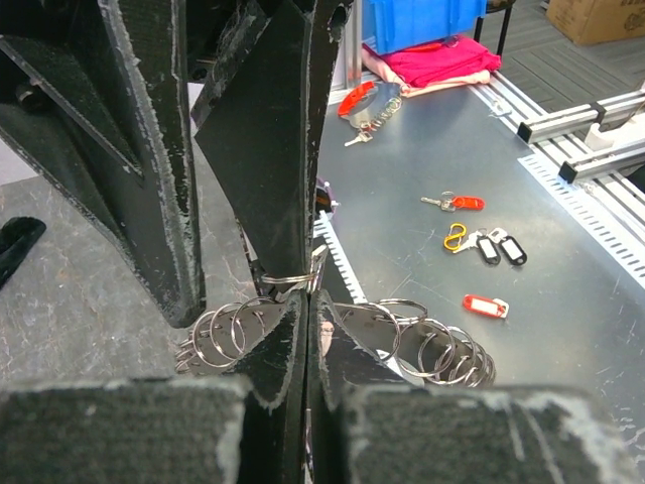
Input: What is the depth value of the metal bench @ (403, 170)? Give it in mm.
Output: 723mm.
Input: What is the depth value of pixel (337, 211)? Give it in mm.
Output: 673mm.
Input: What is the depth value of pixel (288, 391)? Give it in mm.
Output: 69mm.
